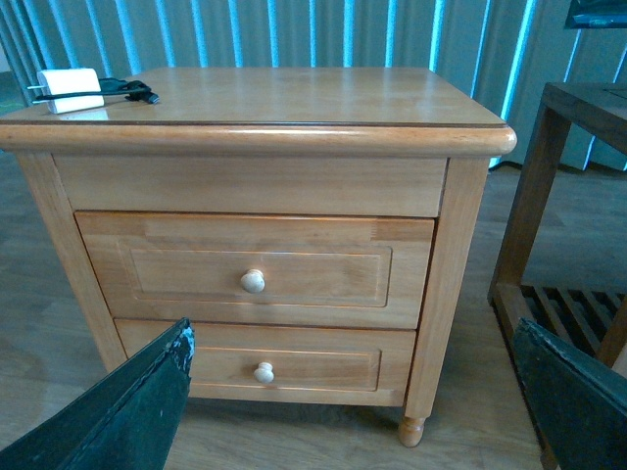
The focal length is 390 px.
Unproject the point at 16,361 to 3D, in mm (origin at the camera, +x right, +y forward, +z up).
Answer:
(-583, 756, -239)

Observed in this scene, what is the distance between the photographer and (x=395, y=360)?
491 millimetres

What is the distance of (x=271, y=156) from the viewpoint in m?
0.353

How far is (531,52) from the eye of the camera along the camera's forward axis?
54.63 inches

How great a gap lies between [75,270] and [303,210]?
10.77 inches

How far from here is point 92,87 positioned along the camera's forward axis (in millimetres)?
382

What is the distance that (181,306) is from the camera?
0.461 m

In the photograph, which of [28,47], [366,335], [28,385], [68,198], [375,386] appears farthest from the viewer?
[28,47]

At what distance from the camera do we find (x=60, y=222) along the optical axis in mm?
406

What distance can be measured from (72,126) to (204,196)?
0.421 feet

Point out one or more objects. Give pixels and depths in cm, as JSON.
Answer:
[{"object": "dark wooden rack", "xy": [546, 186], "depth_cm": 72.5}, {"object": "drawer", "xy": [256, 267], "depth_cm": 42.2}]

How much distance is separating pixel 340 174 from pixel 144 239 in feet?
0.720

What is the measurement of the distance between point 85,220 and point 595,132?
62.0 cm

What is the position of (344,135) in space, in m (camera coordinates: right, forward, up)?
(0.026, 0.331, 0.088)

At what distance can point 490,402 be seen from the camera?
66.7 cm

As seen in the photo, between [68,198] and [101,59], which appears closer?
[68,198]

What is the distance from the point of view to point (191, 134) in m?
0.338

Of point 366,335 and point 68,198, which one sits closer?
point 68,198
